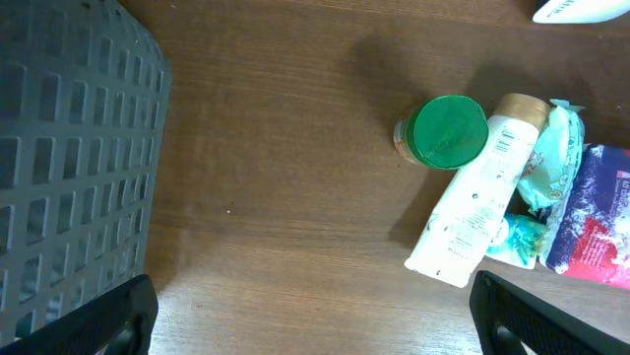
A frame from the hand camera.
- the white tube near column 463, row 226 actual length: 21.0 cm
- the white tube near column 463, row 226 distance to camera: 33.7 cm
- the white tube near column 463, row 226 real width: 5.6 cm
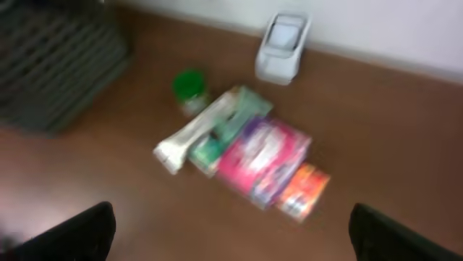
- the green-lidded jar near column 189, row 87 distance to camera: 49.8 cm
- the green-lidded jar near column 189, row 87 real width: 6.7 cm
